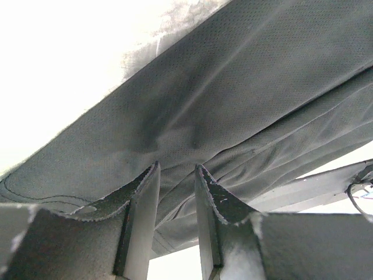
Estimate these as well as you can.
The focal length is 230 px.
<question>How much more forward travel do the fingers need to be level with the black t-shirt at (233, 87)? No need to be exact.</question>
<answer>3 centimeters more.</answer>
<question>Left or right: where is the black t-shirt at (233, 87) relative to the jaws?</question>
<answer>Should be right.</answer>
